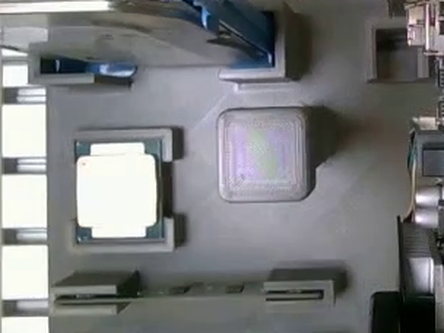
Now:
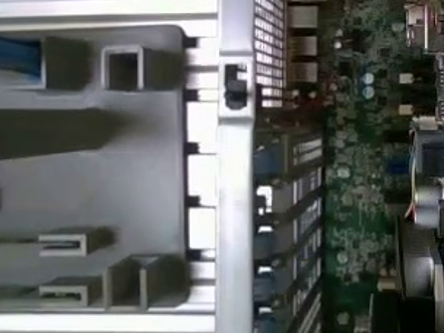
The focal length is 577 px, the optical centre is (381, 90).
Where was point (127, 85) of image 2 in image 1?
[387, 74]
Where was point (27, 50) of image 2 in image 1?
[266, 23]
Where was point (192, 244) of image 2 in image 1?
out of view
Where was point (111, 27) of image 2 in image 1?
out of view
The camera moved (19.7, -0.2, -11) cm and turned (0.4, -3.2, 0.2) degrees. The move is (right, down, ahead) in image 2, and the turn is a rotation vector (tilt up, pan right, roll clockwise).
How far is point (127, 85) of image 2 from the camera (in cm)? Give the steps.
Match in image 1: (387, 74)
Lens distortion: small
Without the rotation = (387, 74) rotated by (-0.4, 3.2, -0.2) degrees = (419, 78)
Shift in x = 419 - 127 = 292 px
Pixels from centre = 419 - 381 = 38 px
Depth = (focal length × move right - pixels from centre × move ahead) / shift = (577 × 19.7 - 38 × (-11)) / 292 = (11366.9 - (-418)) / 292 = 11784.9 / 292 = 40.4 cm
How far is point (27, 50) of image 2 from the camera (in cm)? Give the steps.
Match in image 1: (266, 23)
Lens distortion: too large to triangulate
Estimated depth ≈ 38.0 cm
